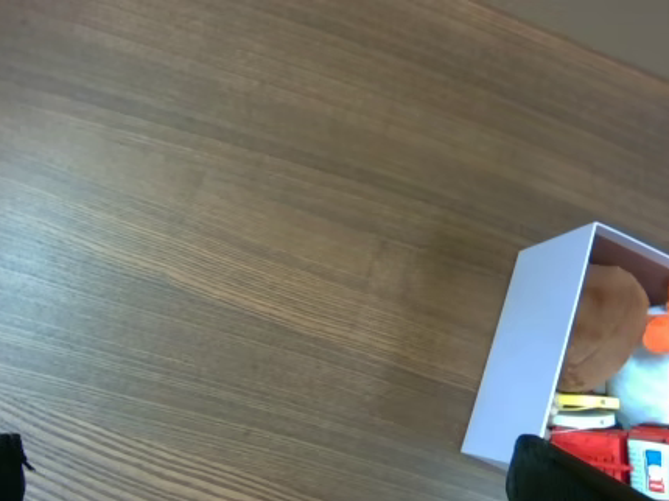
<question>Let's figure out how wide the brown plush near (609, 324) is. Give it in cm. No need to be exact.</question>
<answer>Maybe 5 cm.</answer>
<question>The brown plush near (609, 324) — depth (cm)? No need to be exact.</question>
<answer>About 36 cm from the camera.</answer>
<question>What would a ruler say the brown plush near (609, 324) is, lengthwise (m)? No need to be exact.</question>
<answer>Probably 0.09 m.</answer>
